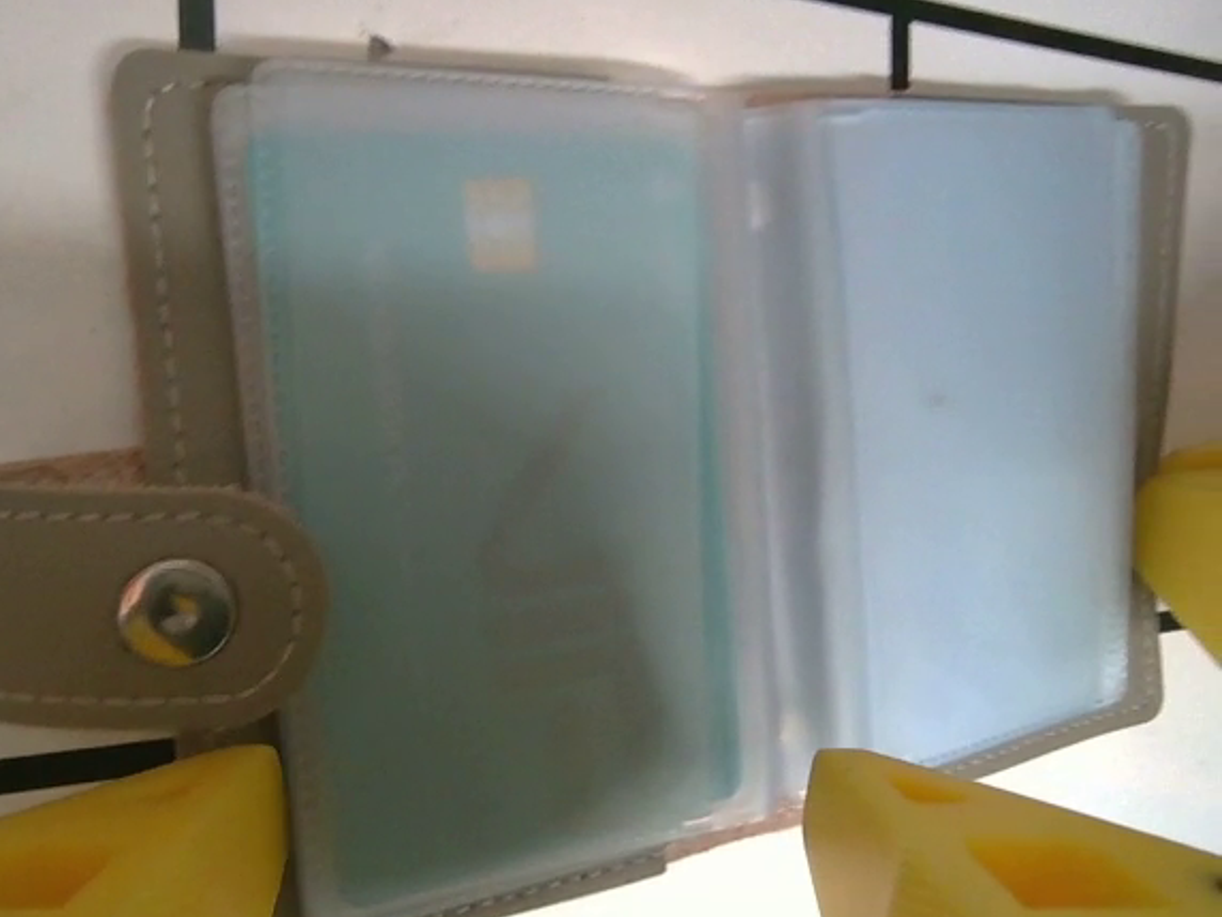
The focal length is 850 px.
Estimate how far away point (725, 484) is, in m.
0.107
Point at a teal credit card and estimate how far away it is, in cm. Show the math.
Position in the image: (488, 313)
Edges: (473, 134), (523, 884)
Size in pixels = sqrt((523 - 473)**2 + (884 - 134)**2) = 752 px
Physical size ~ 9.2 cm
Depth = focal length * physical size / size in pixels = 850 * 9.2 / 752 = 10.4 cm
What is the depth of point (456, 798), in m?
0.100
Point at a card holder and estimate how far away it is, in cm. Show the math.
Position in the image: (663, 422)
Edges: (535, 902), (574, 78)
Size in pixels = sqrt((574 - 535)**2 + (902 - 78)**2) = 825 px
Physical size ~ 10.5 cm
Depth = focal length * physical size / size in pixels = 850 * 10.5 / 825 = 10.8 cm
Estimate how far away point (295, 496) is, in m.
0.094
